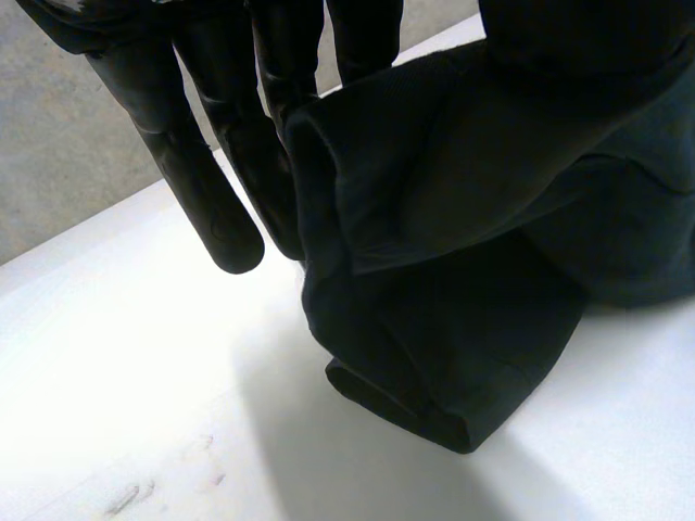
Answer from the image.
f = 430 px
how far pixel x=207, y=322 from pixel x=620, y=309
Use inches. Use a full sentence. Pixel x=620, y=309 lies at a distance from pixel x=207, y=322 of about 9.9 in.
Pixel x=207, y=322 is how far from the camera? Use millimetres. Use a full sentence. The range from the camera to pixel x=207, y=322 is 304 mm.
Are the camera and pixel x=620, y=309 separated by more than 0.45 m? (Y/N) N
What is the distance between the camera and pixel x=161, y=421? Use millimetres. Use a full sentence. From where the picture was taken, pixel x=161, y=421 is about 240 mm away.
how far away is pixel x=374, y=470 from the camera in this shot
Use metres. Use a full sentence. Pixel x=374, y=470 lies at roughly 0.172 m from the camera.
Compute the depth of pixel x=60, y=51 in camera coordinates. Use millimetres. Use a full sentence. The estimated depth of pixel x=60, y=51 from the camera is 572 mm.
